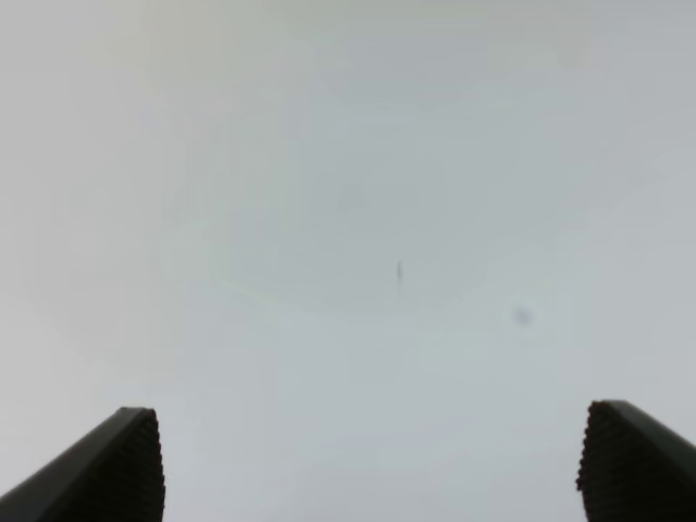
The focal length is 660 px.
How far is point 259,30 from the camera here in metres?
0.296

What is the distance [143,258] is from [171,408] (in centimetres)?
7.6

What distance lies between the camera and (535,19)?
0.980 ft

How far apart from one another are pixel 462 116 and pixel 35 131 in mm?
195

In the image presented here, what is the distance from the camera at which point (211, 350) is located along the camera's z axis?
1.056 feet

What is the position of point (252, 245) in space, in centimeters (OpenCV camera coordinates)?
(-4.8, -0.9, 31.4)

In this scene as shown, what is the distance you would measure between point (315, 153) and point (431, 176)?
0.183ft

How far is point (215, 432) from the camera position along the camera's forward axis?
1.082 feet

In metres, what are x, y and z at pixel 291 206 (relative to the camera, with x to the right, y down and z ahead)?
(-0.029, -0.028, 0.312)

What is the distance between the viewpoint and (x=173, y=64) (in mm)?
298

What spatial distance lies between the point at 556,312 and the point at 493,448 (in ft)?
0.251

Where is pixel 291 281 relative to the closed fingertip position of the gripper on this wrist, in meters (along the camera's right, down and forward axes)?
(-0.033, -0.022, 0.195)

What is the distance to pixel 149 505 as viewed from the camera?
115mm

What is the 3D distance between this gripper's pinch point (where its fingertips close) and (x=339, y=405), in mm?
212

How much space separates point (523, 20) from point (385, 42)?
0.063 meters

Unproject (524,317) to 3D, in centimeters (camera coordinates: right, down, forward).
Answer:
(8.4, 2.6, 32.6)

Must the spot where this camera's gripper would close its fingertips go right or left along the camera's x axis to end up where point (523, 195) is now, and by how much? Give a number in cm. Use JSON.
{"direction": "right", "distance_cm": 7.8}

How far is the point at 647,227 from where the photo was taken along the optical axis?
1.057 ft

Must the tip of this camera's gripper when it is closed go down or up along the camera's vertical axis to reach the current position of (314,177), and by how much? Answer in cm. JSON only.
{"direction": "up", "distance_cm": 7.1}

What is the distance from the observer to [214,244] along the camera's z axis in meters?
0.312

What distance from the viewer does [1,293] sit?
0.311m

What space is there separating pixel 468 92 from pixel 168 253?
0.520 ft
